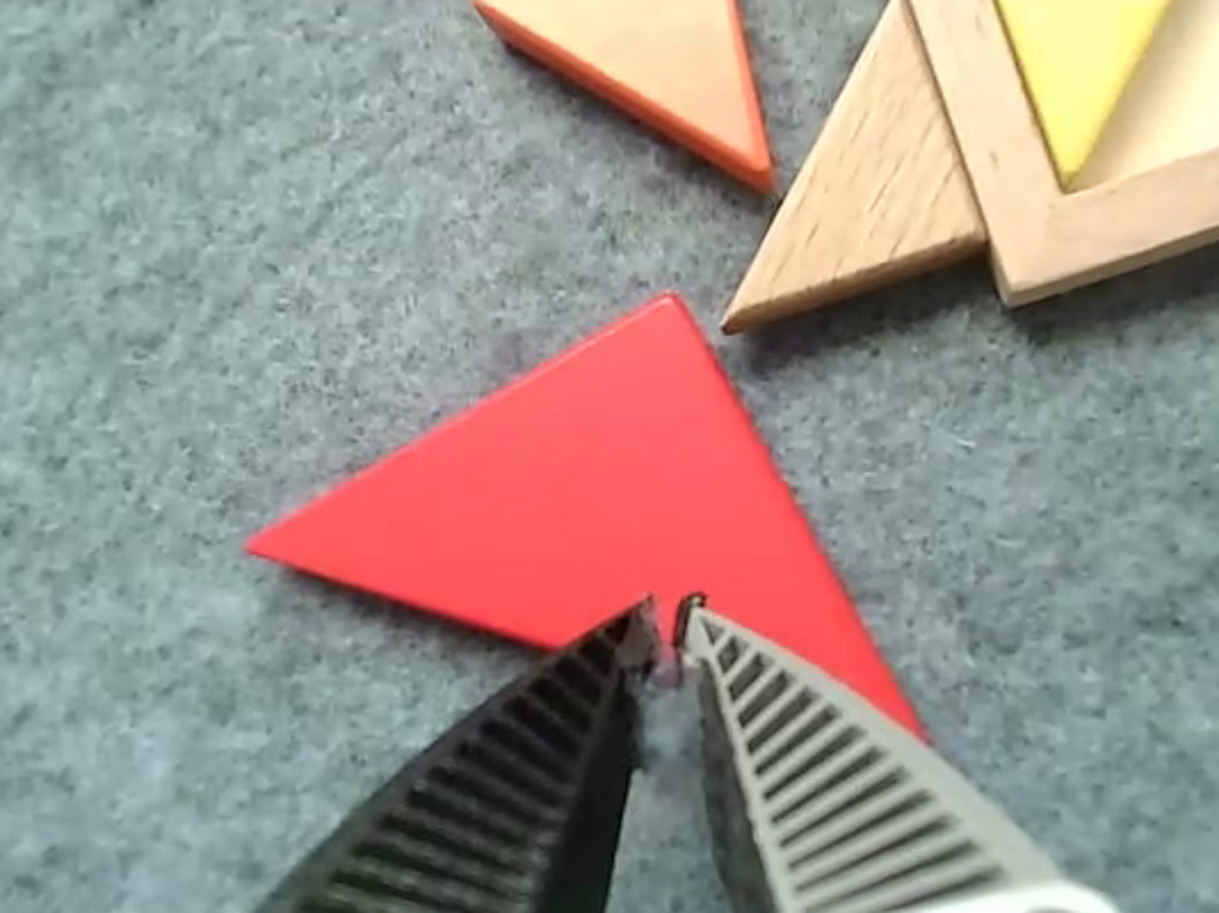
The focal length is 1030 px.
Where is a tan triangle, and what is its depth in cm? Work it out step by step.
Pixel: (880, 208)
Opposite edges: (809, 157), (978, 247)
Apparent size = √((978 - 809)² + (247 - 157)²) = 191 px
Physical size ≈ 2.4 cm
Distance = focal length · physical size / apparent size = 1030 · 2.4 / 191 = 12.9 cm
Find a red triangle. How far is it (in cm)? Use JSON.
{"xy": [610, 482], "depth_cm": 13.1}
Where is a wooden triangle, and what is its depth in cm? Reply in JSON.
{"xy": [631, 14], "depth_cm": 13.3}
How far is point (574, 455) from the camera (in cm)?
13.2
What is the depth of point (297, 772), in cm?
14.4
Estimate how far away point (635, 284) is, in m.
0.141
